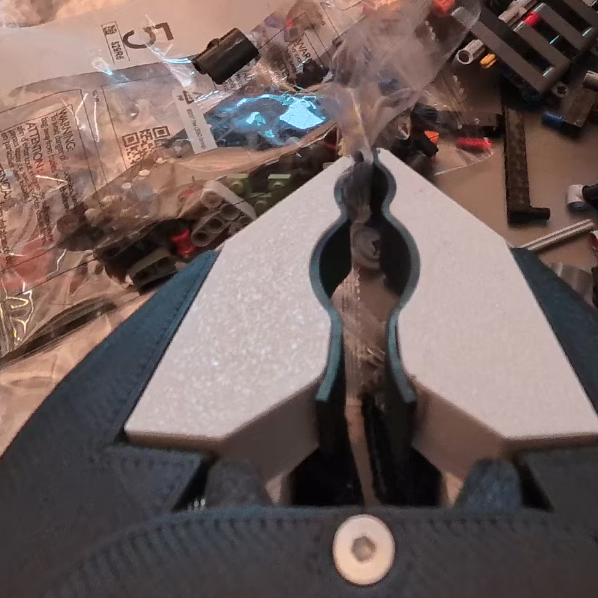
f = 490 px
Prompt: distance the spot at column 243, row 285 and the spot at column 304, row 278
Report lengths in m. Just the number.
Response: 0.011

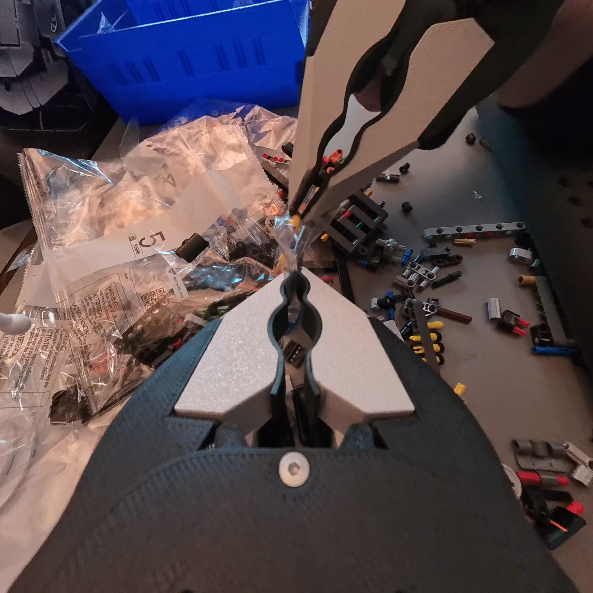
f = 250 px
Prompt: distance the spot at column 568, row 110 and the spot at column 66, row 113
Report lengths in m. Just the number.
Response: 0.538

